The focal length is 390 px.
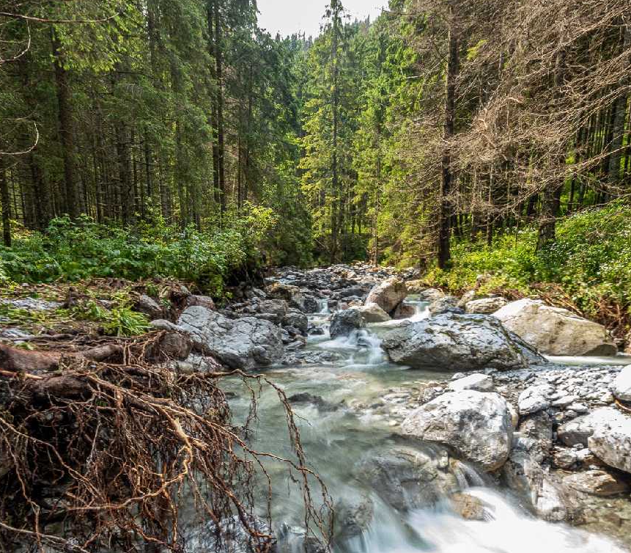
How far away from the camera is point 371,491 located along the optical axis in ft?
13.0

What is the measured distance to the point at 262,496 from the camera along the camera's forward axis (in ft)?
11.7

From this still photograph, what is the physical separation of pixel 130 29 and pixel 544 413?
11.0m

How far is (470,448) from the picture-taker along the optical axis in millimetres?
4228

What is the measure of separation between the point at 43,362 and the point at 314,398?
403 cm

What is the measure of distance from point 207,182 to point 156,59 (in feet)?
15.5

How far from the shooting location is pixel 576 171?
6115mm

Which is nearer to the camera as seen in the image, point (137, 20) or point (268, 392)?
point (268, 392)

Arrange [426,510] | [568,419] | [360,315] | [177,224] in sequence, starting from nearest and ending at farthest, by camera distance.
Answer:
[426,510] → [568,419] → [360,315] → [177,224]

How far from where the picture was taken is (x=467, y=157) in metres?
10.0

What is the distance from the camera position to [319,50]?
102 feet

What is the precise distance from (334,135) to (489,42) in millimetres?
18286

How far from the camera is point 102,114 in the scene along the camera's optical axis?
1256cm

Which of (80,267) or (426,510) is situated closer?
(426,510)

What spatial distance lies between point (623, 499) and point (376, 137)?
2546 cm

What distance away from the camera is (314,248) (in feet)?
101

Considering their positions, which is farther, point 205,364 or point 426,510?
point 205,364

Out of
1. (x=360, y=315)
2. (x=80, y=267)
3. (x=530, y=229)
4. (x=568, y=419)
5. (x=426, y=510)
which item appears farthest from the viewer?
(x=530, y=229)

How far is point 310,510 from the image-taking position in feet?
10.1

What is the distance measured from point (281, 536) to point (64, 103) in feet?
36.5

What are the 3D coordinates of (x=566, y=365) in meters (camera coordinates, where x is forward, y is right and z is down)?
(6.60, 4.30, 1.55)

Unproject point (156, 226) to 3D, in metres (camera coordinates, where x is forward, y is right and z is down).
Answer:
(11.77, -4.85, -1.48)

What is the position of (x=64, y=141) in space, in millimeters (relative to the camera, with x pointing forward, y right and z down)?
(9914, -6348, -3378)
